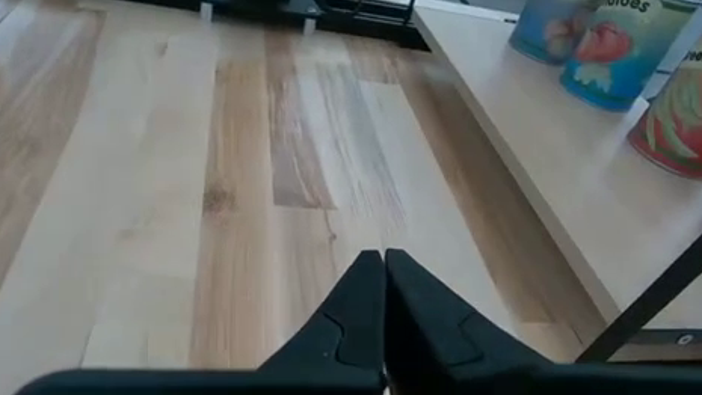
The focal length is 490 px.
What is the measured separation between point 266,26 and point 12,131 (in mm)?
278

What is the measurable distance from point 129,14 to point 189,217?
0.927 ft

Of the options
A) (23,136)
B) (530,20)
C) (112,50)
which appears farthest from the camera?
(530,20)

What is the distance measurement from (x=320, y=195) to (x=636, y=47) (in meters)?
0.286

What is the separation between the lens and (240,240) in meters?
0.279

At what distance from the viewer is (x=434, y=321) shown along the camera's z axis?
2.83 inches

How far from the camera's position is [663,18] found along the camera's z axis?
15.07 inches

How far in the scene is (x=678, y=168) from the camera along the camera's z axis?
1.210 feet

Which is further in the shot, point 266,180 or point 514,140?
point 514,140

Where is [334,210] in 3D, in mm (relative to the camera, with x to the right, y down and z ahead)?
(-11, 8, 318)

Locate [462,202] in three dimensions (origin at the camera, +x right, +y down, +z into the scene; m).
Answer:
(0.080, 0.004, 0.358)

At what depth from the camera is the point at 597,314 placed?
1.000 feet

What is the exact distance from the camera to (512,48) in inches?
19.76

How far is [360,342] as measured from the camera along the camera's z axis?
66 mm

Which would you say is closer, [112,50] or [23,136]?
[23,136]

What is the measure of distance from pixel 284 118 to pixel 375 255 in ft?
0.981

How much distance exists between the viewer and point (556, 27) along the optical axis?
472 mm

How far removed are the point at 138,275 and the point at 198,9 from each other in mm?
344

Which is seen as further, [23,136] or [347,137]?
[347,137]

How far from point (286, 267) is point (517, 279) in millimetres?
145

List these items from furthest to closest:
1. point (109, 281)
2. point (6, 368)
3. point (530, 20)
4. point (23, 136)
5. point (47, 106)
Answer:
point (530, 20) > point (47, 106) > point (23, 136) > point (109, 281) > point (6, 368)

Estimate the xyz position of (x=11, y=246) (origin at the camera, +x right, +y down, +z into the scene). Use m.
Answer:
(-0.171, 0.025, 0.238)

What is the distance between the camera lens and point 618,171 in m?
0.356
